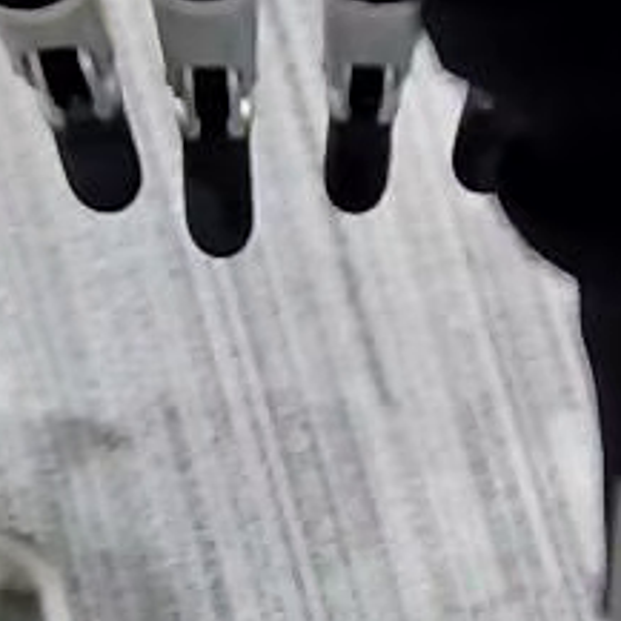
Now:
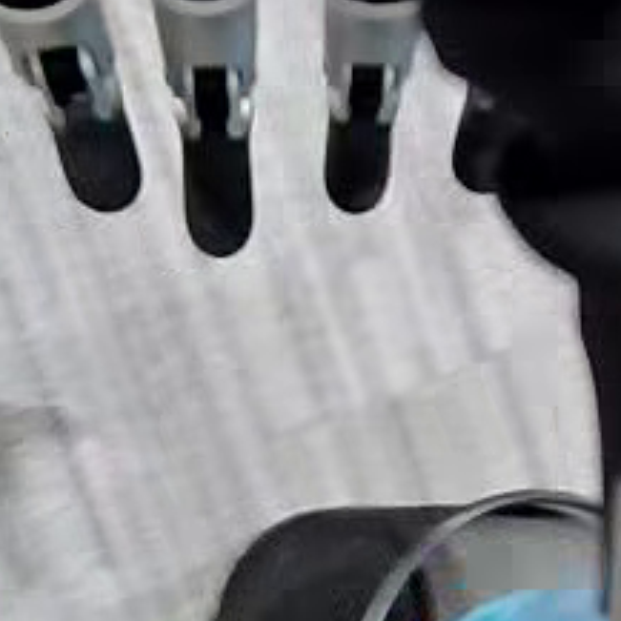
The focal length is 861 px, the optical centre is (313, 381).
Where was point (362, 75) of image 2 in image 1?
on the gripper
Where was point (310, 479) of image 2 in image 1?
out of view
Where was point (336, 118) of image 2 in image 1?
on the gripper
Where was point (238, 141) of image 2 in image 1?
on the gripper
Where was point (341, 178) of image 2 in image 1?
on the gripper
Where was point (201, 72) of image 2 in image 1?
on the gripper
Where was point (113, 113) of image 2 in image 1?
on the gripper
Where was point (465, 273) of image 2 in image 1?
out of view
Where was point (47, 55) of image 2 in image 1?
on the gripper
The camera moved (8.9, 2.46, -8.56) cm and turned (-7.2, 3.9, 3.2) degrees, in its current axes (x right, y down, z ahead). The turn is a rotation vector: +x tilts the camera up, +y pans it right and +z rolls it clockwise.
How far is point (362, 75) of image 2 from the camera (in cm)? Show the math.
Match in image 1: it moves with the camera, so can't triangulate
Depth: about 15.7 cm
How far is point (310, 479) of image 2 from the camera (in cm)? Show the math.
Match in image 1: out of view, so can't triangulate
Depth: about 65.0 cm
